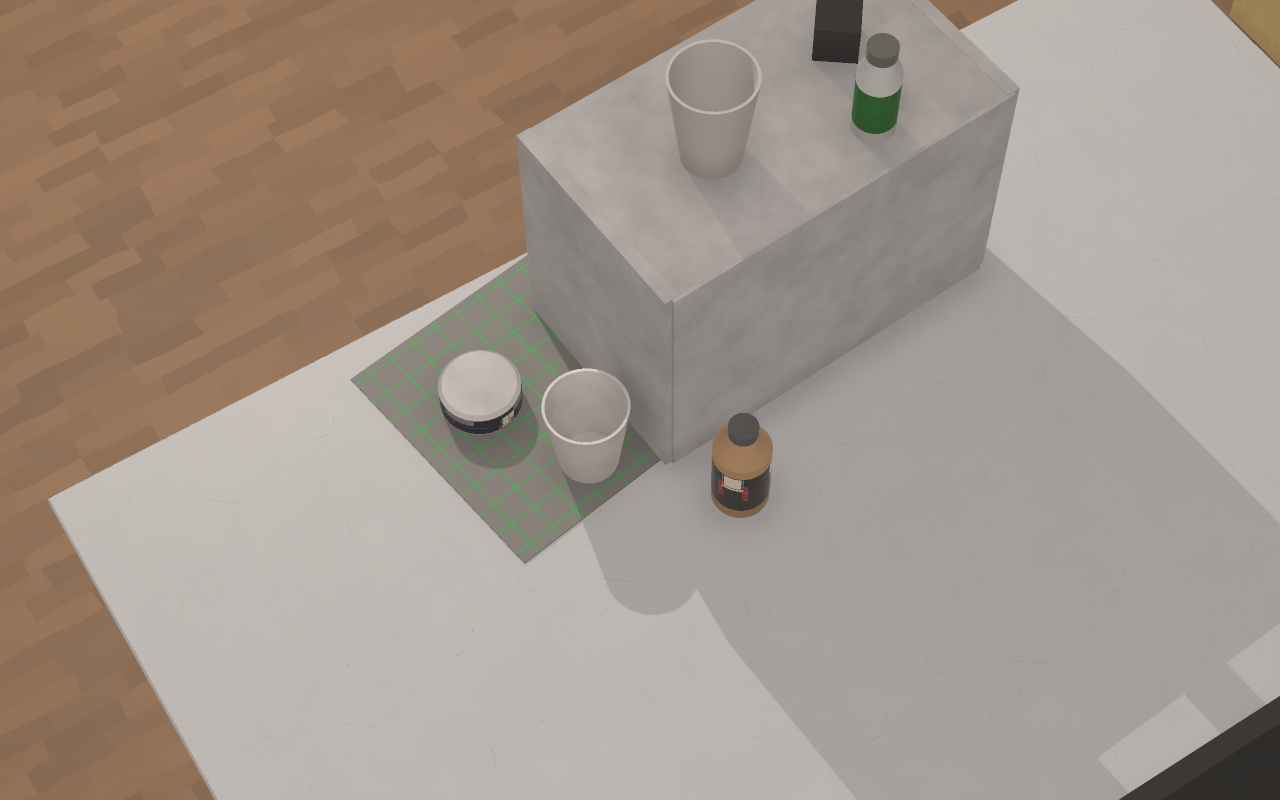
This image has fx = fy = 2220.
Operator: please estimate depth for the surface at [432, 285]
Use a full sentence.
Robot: The depth of the surface at [432, 285] is 3.45 m.
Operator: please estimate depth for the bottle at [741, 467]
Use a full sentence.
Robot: The depth of the bottle at [741, 467] is 2.13 m.
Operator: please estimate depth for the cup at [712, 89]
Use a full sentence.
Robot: The depth of the cup at [712, 89] is 2.05 m.
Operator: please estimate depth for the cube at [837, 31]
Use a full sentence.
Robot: The depth of the cube at [837, 31] is 2.10 m.
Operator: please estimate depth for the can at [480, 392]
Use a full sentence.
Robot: The depth of the can at [480, 392] is 2.25 m.
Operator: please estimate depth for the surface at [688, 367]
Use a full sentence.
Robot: The depth of the surface at [688, 367] is 2.11 m.
